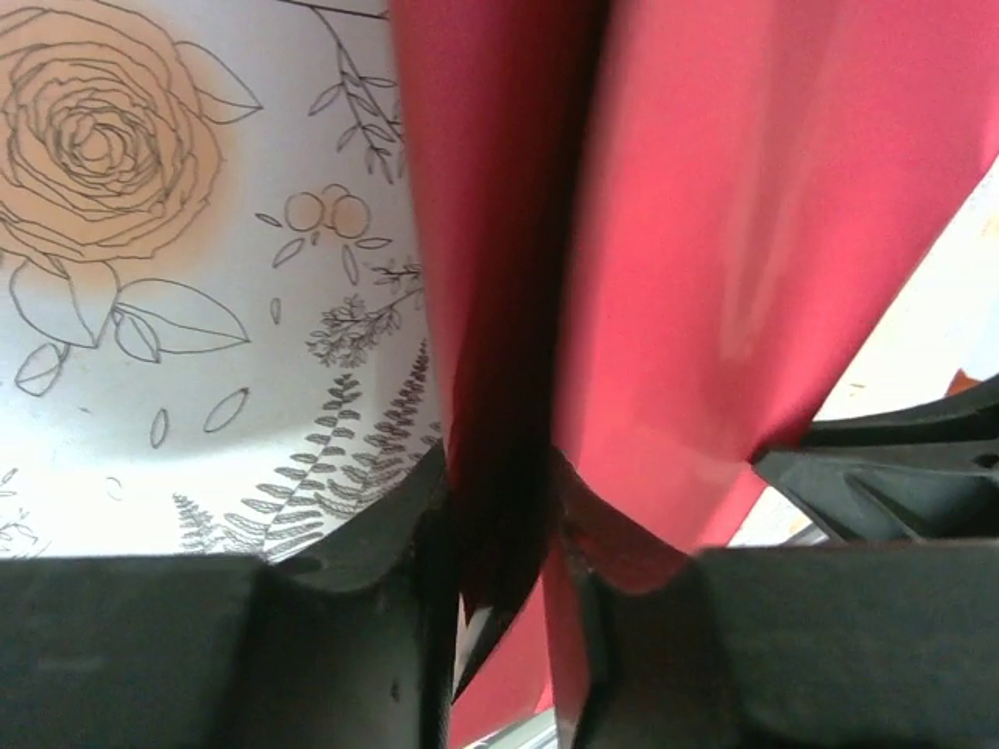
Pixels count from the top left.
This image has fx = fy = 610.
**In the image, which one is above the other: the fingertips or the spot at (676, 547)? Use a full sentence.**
In the image, the fingertips are above the spot at (676, 547).

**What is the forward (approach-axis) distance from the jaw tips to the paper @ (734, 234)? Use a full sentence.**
The fingertips would draw even with the paper @ (734, 234) after a forward move of 66 mm.

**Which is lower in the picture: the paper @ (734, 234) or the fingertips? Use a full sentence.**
The fingertips are lower in the picture.

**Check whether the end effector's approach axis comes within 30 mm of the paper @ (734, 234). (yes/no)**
No

